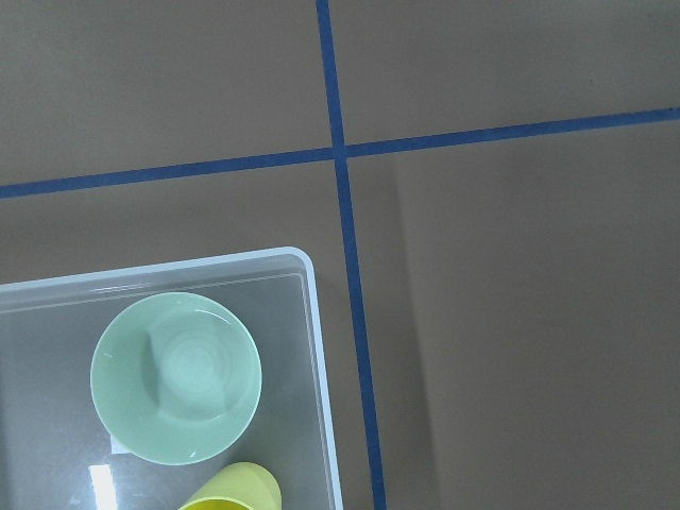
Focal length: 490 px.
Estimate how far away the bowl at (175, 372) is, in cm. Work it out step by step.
Actual size ≈ 12.3 cm
Opposite edges: (175, 292), (175, 464)
Size in the image = 464 - 292 = 172 px
Depth = focal length * actual size / size in the image = 490 * 12.3 / 172 = 35.0 cm
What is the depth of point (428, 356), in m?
0.385
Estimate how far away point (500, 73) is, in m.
0.390
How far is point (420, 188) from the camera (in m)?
0.388
